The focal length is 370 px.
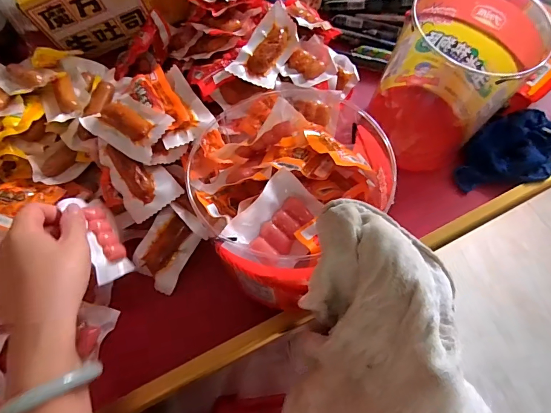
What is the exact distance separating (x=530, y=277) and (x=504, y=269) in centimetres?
7.9

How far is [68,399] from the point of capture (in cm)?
28.0

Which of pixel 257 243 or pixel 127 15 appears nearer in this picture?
pixel 257 243

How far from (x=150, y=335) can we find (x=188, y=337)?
41 mm

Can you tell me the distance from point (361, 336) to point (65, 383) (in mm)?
225

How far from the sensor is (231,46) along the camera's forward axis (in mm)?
454

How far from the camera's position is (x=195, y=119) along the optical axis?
41.1 cm

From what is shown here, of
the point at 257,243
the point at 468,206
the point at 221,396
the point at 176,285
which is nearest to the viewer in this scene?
the point at 257,243

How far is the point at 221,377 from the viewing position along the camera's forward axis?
105.8 cm

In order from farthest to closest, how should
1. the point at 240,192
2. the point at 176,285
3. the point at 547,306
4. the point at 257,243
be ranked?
the point at 547,306 > the point at 176,285 > the point at 240,192 > the point at 257,243

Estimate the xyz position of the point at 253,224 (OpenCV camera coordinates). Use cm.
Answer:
(-1.9, 1.5, 32.5)

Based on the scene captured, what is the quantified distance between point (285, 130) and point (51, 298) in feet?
0.80

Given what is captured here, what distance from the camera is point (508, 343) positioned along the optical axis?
114.2 cm

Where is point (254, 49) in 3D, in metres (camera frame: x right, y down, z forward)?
(-0.025, -0.192, 0.447)

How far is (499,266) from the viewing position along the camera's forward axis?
4.035 ft

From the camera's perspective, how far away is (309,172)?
0.34 metres

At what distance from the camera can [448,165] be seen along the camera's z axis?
0.49 m

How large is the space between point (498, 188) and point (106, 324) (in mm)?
504

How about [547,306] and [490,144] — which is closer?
[490,144]

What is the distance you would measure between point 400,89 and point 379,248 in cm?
34.7

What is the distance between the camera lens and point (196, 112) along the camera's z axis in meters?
0.42

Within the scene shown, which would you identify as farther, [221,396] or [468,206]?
[221,396]

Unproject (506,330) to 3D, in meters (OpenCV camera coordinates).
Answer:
(0.703, 0.376, 1.157)
